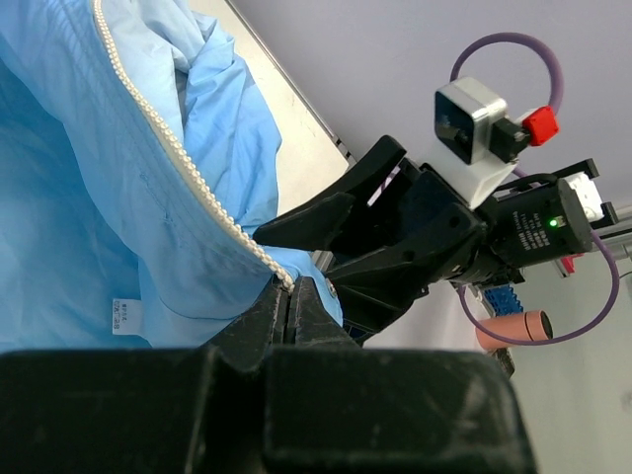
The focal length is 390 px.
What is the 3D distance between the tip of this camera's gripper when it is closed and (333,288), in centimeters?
8.2

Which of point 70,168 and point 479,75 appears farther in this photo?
point 479,75

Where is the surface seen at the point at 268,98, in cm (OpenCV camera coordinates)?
(-6.0, -21.1, 57.3)

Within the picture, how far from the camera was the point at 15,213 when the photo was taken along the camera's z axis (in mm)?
296

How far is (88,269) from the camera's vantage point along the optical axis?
321 mm

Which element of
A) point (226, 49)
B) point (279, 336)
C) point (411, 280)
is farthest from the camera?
point (226, 49)

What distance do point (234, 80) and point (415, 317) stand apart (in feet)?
1.571

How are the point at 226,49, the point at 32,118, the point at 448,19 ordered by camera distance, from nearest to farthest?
the point at 32,118 < the point at 226,49 < the point at 448,19

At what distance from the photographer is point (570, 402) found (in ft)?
6.648

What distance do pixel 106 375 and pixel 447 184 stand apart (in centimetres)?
24.9

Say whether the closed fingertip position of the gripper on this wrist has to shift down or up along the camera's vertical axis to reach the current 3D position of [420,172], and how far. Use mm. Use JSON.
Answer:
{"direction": "up", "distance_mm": 64}

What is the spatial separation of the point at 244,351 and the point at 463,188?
8.13 inches

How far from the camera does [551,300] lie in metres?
2.416

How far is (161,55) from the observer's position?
37.8 cm

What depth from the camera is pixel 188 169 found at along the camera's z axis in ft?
0.540

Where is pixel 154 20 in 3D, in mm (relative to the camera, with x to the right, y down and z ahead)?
(-154, -221, 384)

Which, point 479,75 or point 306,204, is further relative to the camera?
point 479,75

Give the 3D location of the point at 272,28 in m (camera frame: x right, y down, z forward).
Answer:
(-0.060, -0.353, 0.640)

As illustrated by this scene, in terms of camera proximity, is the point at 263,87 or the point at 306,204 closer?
the point at 306,204

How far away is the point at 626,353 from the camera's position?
2033 millimetres

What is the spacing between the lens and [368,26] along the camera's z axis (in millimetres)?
591

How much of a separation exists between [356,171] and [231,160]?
8.12 inches

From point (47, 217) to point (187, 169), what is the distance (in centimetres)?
21.7

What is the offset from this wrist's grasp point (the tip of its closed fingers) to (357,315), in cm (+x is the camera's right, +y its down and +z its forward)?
(3.7, 3.1, 10.1)

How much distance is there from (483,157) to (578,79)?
1.462 ft

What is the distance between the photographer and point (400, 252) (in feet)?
0.765

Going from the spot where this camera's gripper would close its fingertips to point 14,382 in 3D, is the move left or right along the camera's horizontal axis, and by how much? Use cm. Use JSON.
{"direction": "left", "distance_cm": 2.0}
